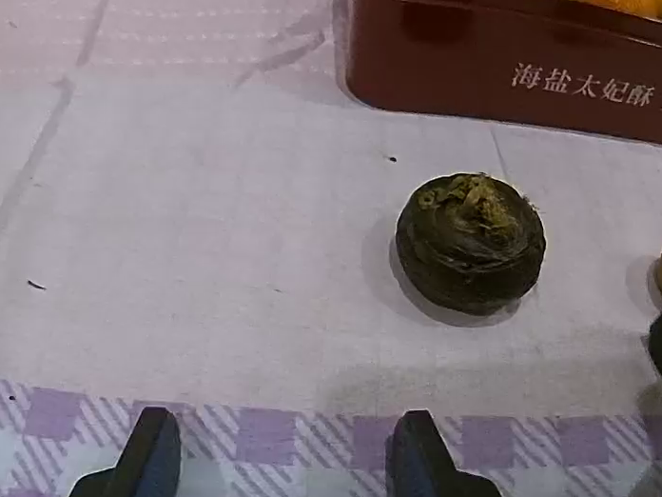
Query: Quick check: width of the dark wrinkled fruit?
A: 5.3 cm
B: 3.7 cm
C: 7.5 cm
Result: B
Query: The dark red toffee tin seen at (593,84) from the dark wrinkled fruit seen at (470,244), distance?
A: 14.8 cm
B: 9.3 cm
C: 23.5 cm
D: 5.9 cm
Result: B
